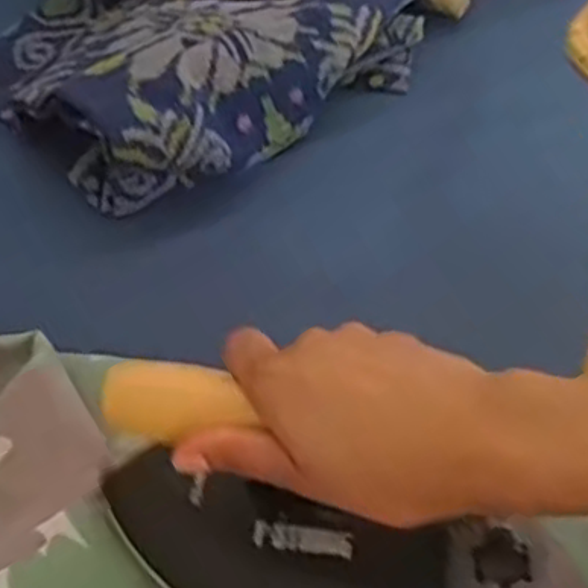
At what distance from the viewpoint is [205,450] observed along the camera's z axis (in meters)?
0.351

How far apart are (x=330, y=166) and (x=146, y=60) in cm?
16.0

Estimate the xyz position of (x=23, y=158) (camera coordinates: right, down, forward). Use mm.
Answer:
(-197, -98, 638)

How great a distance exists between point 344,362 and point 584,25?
273 mm

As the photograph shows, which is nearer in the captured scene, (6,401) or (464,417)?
(464,417)

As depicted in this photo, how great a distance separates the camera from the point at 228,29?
1.852 ft

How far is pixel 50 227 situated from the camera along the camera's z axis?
64.9 centimetres

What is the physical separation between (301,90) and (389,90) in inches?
3.42

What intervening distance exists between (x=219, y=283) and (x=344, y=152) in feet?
0.435

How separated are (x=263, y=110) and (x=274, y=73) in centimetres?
2.5

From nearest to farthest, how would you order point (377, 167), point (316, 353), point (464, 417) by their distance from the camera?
point (464, 417) → point (316, 353) → point (377, 167)

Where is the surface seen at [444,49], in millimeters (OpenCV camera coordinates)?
(109, -177, 629)

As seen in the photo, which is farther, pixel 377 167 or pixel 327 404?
pixel 377 167

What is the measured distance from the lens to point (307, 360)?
1.119ft

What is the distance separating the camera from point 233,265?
0.651 m

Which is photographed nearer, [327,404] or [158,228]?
[327,404]

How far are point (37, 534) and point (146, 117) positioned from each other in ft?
0.765

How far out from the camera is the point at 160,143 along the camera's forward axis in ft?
1.674

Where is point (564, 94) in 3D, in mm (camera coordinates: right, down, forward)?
(173, -127, 556)

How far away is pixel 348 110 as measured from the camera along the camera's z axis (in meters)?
0.626

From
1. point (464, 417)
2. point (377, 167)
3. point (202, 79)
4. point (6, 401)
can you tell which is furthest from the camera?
point (377, 167)

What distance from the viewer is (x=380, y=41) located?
60.9 cm

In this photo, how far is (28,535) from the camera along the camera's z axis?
43.1 centimetres
